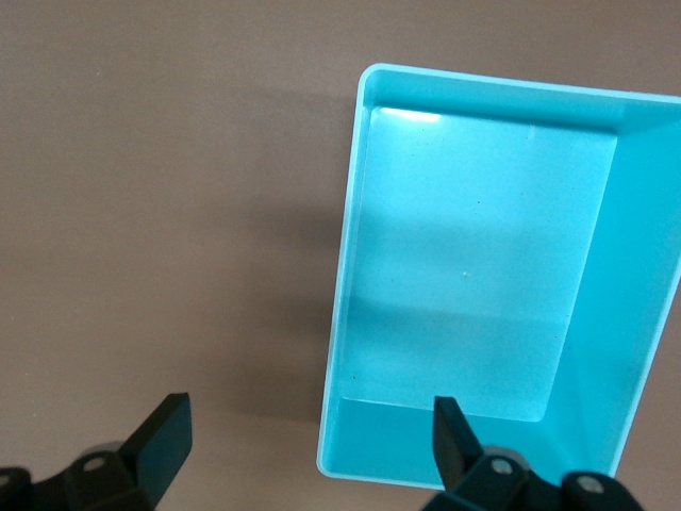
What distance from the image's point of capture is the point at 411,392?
43.0 centimetres

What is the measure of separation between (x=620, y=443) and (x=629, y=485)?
0.610 feet

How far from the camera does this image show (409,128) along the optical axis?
368mm

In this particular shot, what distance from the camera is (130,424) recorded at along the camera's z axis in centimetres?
45.4

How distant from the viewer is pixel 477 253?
15.42 inches

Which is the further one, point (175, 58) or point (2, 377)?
point (2, 377)

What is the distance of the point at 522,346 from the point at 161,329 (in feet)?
1.212

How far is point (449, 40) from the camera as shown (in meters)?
0.349

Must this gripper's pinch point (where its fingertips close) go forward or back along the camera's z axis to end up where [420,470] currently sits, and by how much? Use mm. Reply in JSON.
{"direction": "forward", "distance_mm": 189}

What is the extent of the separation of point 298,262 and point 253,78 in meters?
0.171

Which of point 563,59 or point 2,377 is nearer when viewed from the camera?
point 563,59

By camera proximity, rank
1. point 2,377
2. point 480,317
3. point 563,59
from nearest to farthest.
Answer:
point 563,59 → point 480,317 → point 2,377

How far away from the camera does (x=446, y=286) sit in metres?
0.401

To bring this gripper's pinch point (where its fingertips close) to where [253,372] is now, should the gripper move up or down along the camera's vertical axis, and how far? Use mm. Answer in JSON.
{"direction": "down", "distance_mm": 61}

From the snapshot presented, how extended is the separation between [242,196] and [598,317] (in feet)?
1.121

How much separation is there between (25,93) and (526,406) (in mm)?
573

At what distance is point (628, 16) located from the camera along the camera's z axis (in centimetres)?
33.9

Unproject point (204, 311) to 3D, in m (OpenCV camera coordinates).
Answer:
(-0.140, 0.055, 0.417)

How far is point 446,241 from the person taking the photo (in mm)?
390

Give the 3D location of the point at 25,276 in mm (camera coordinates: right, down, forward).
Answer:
(-325, 19, 416)

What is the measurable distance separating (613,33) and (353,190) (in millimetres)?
266

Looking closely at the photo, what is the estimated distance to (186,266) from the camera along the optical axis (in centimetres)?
40.7

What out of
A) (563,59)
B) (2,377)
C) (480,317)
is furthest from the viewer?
(2,377)

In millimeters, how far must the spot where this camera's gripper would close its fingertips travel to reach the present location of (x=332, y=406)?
211

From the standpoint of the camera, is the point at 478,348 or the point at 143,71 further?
the point at 478,348

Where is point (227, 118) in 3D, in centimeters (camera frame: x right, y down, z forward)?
(-10.5, -12.5, 37.1)

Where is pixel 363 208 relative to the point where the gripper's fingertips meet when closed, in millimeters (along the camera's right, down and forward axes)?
(30, -106, 222)
